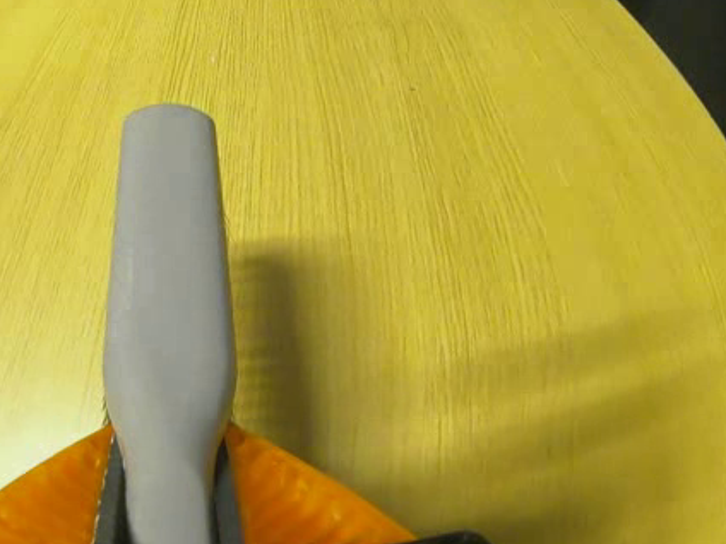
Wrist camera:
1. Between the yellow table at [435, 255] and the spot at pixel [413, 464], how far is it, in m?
0.143
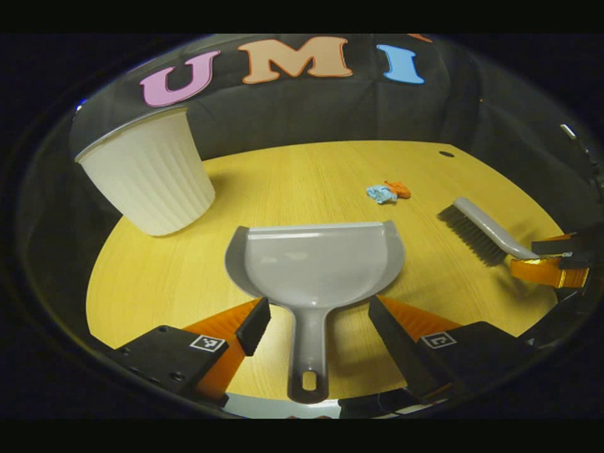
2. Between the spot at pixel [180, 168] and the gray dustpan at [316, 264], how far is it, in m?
0.241
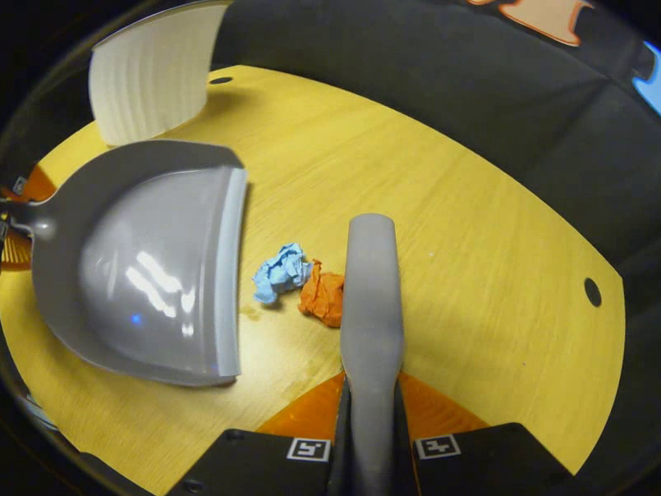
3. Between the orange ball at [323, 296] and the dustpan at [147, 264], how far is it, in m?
0.168
